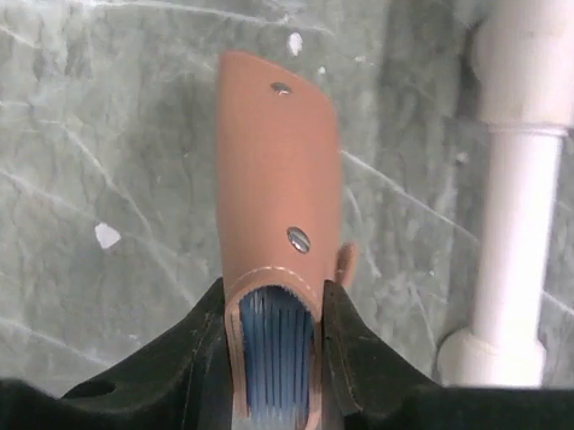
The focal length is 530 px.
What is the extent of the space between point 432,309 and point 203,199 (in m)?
0.125

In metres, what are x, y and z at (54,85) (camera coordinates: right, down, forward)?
(-0.083, -0.047, 0.191)

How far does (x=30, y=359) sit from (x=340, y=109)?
0.160 meters

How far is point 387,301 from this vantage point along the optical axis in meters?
0.247

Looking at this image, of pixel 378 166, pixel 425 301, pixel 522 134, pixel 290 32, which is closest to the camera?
pixel 522 134

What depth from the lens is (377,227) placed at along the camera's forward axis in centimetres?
23.8

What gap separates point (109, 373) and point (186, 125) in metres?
0.139

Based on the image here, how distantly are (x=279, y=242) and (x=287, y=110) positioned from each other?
1.99 inches

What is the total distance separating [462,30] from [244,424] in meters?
0.203

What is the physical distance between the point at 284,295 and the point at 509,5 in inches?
5.28

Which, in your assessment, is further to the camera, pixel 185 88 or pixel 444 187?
pixel 444 187

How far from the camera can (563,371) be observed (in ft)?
0.950

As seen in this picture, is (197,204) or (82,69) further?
(197,204)

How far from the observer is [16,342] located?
20.4 centimetres

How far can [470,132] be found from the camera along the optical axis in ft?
0.794

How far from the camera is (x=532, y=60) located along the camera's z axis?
177 mm

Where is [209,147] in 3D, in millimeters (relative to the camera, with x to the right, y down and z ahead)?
(-31, -27, 210)

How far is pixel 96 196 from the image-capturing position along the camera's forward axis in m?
0.202

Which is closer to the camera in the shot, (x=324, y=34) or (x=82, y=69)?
(x=82, y=69)

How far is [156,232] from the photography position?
21.1 centimetres

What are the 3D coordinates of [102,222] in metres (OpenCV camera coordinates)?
(-0.071, 0.003, 0.204)

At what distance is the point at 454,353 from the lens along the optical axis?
22.6 centimetres

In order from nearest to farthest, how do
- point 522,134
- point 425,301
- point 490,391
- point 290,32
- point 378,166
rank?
point 490,391 → point 522,134 → point 290,32 → point 378,166 → point 425,301
